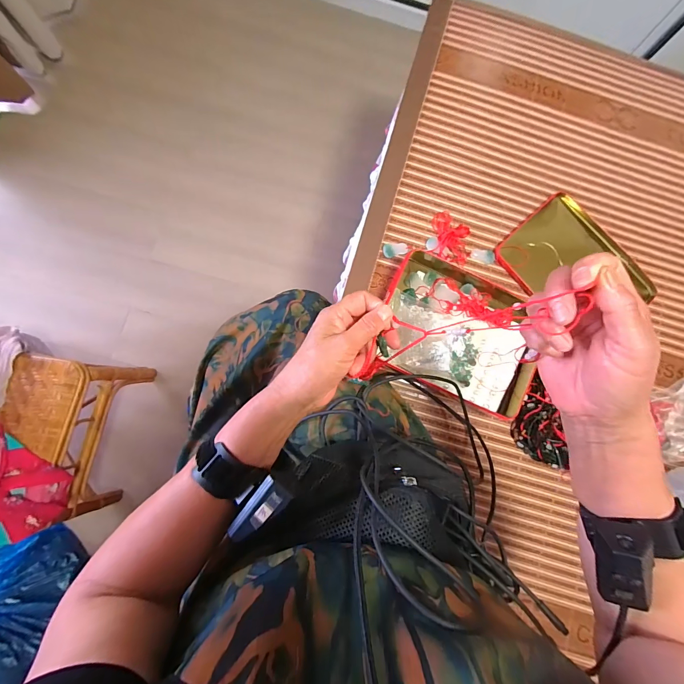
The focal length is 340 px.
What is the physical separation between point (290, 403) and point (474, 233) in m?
0.45

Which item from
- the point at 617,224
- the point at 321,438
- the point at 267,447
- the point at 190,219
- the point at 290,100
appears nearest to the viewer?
the point at 267,447

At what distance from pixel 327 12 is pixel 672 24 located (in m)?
1.11

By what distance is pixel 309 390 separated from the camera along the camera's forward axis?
29.4 cm

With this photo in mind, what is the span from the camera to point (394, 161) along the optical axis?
0.58 meters

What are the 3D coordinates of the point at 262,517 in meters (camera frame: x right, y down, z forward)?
(-0.068, 0.150, 0.292)

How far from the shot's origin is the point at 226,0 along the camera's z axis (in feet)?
3.92

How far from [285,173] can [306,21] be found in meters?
0.64

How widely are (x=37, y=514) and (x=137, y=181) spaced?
879 mm

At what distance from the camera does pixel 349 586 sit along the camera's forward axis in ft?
0.84

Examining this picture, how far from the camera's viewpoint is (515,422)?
0.53m

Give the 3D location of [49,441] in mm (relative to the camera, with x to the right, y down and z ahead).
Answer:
(-549, 187, 642)

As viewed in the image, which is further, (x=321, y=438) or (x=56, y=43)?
(x=56, y=43)

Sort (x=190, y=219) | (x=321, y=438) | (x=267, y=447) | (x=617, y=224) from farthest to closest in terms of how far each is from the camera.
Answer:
(x=190, y=219) → (x=617, y=224) → (x=321, y=438) → (x=267, y=447)

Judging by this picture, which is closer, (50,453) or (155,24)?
(50,453)

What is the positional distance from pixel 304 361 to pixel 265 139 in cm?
102.3

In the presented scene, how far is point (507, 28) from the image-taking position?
65.1 centimetres

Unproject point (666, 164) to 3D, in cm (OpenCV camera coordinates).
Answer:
(57.0, -31.3, 60.1)

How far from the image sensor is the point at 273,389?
0.987ft

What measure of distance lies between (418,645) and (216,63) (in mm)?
1516

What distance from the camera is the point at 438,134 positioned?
0.60m

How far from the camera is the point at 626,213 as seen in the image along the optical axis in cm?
59.8

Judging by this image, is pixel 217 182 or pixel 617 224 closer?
pixel 617 224
